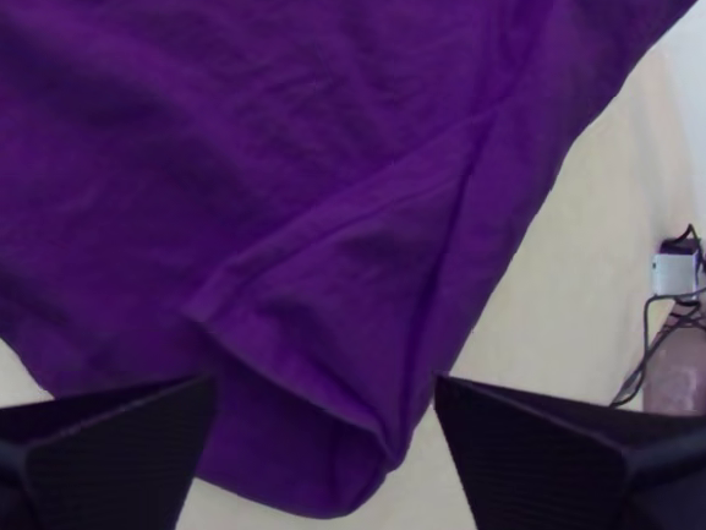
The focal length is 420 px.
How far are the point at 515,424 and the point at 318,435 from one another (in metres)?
0.138

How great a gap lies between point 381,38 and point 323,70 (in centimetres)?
4.3

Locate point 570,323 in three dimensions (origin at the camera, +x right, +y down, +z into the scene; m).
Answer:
(0.182, 0.047, 0.316)

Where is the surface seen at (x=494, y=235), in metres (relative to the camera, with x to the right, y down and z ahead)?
(0.070, -0.015, 0.201)

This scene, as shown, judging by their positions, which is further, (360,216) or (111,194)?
(360,216)

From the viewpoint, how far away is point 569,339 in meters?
0.317

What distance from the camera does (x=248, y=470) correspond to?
6.90 inches

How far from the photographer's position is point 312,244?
0.176 metres

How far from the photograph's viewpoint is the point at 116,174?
0.480ft

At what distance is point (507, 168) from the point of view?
208 mm

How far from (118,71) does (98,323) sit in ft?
0.343

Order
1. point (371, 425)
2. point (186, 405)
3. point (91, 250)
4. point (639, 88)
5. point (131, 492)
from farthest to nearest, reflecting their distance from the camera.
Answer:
point (639, 88)
point (371, 425)
point (91, 250)
point (186, 405)
point (131, 492)

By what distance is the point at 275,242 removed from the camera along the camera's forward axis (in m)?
0.173

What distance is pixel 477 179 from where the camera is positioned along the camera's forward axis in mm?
207

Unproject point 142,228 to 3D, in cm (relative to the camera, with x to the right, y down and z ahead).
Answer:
(-8.4, -1.5, 15.3)

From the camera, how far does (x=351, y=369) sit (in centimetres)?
17.8

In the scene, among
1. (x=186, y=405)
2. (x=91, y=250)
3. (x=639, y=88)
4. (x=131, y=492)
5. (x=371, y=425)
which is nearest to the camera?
(x=131, y=492)

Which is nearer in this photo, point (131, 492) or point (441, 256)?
point (131, 492)

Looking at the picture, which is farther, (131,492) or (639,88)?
(639,88)

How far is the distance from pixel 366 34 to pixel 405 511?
281 mm

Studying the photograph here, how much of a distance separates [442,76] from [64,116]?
0.643ft

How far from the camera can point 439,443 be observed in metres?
0.246

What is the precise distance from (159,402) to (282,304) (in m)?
0.094
